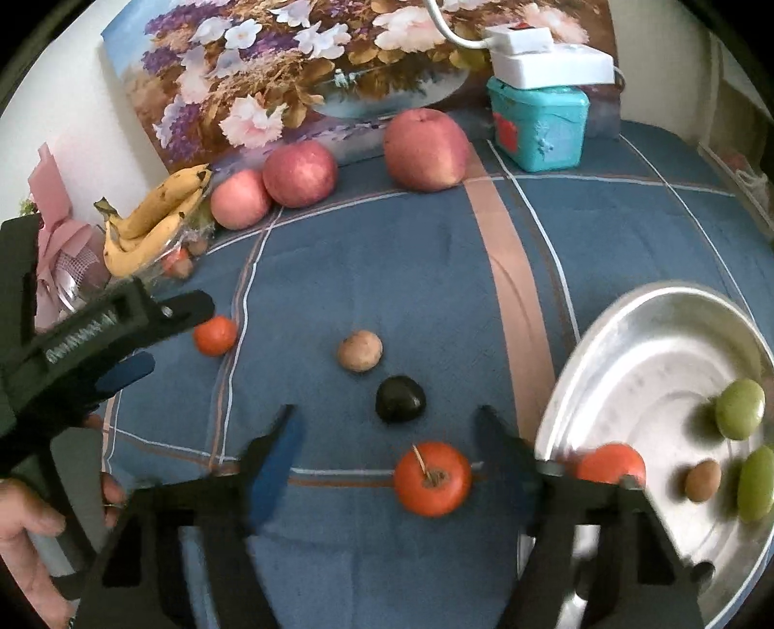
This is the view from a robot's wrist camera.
gripper opening for the dark fruit at (401, 400) (centimetres)	2.5
the steel plate or the teal box nearer camera	steel plate
